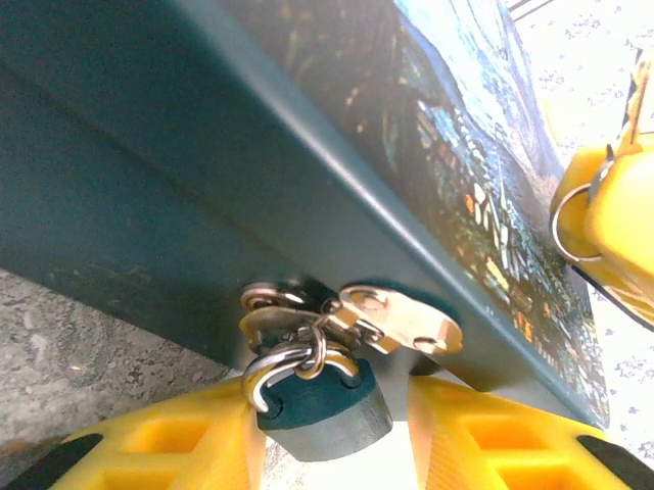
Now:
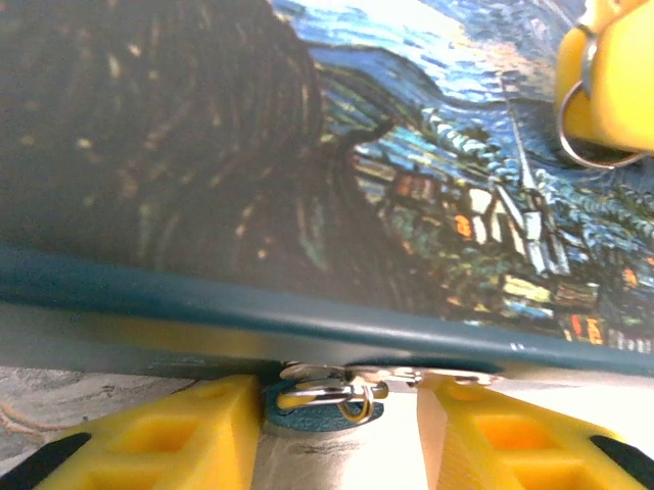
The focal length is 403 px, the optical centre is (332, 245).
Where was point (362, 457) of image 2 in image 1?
out of view
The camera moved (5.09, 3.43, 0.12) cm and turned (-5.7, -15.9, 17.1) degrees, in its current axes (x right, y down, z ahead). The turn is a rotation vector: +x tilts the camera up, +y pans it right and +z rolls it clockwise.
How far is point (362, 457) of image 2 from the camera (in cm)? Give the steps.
Match in image 1: out of view, so can't triangulate
Depth ≈ 10.7 cm
